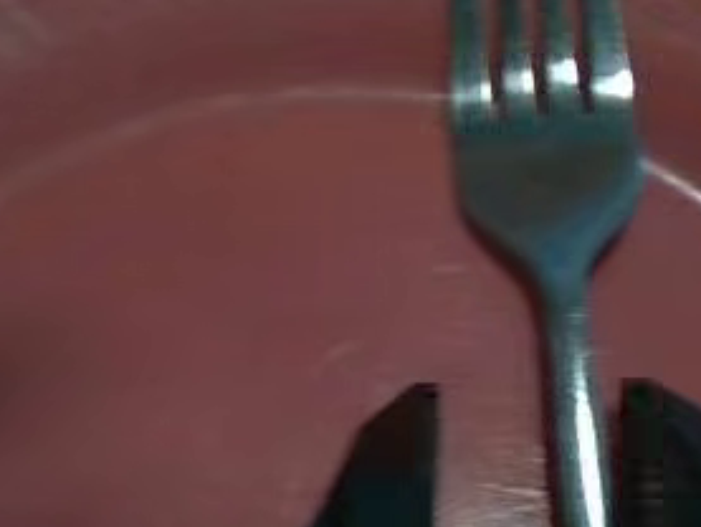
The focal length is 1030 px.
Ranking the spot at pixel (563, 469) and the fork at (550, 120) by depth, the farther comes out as the fork at (550, 120).
